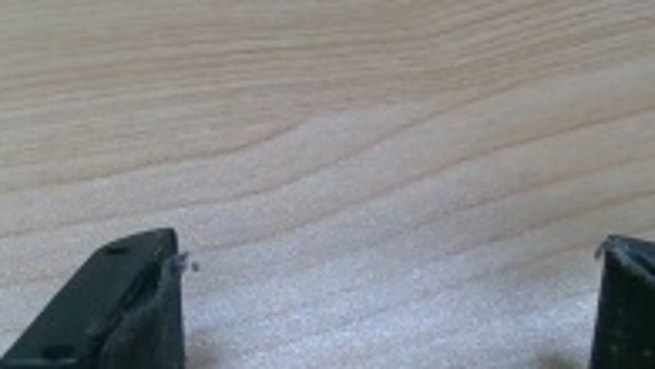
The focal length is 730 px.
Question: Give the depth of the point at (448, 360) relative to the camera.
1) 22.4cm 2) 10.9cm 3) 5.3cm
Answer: 2

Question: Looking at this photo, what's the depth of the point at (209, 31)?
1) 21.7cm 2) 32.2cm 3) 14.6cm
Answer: 3

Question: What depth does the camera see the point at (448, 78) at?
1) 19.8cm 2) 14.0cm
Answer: 2

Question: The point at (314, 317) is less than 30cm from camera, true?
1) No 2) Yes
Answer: 2

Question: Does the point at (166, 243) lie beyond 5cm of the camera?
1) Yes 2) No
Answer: 1

